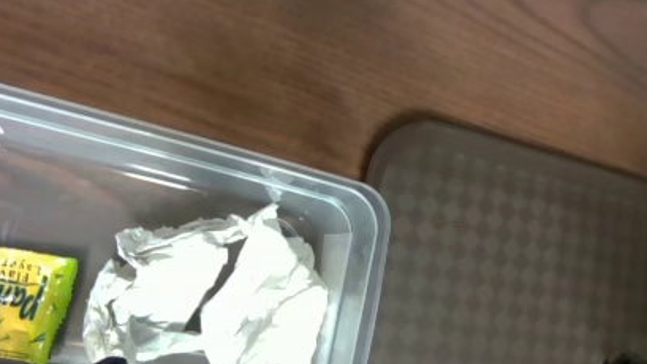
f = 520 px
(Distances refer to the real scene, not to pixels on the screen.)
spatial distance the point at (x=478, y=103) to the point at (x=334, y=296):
0.196 m
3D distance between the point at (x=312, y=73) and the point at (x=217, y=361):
0.191 m
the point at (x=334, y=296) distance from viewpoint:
0.269 m
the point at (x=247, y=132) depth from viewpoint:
0.334 m
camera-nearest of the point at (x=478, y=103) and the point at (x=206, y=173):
The point at (x=206, y=173)
